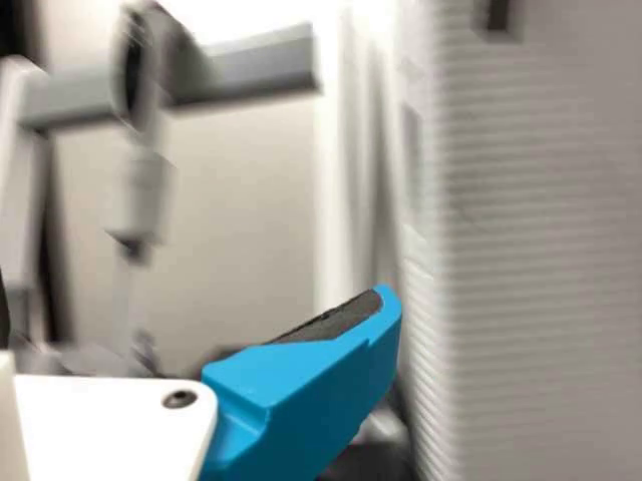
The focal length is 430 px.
Where along the depth axis is the pipette near column 141, row 191, counting from the camera?
Somewhere near 29.2cm.

is the surface at column 306, row 177 behind the surface at column 437, row 195 depth-wise
Yes.

Is the surface at column 137, row 83 nearer the camera than the surface at column 424, row 136 is?
No.

Okay, the surface at column 452, row 54 versus the surface at column 258, row 62: which one's closer to the camera?
Going with the surface at column 452, row 54.

